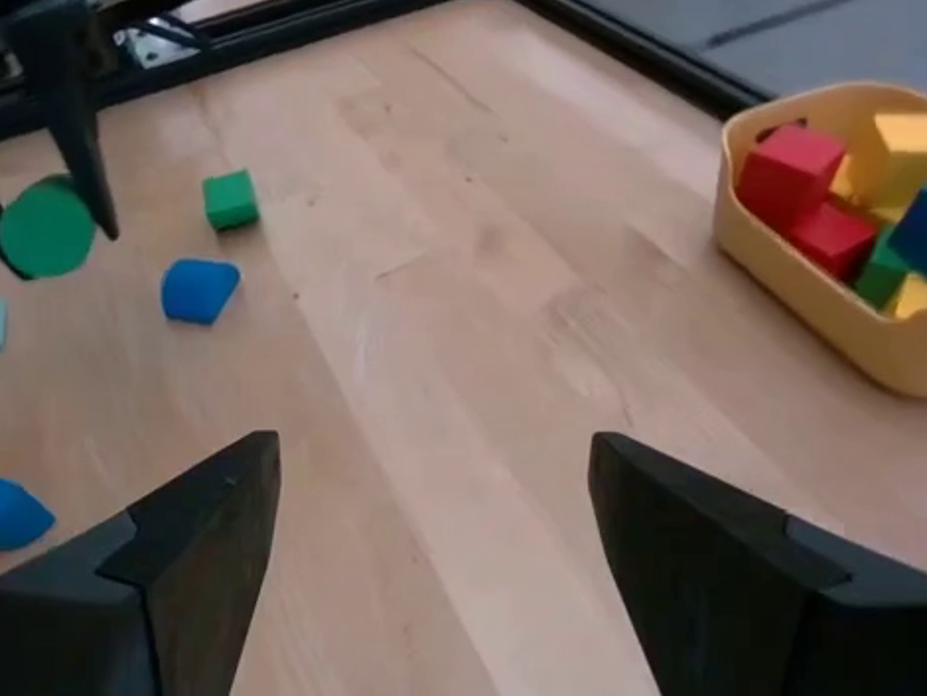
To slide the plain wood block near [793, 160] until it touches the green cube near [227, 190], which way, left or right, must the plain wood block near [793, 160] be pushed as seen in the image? left
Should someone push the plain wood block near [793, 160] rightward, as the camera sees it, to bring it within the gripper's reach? no
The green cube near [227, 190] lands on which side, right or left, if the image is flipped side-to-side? right
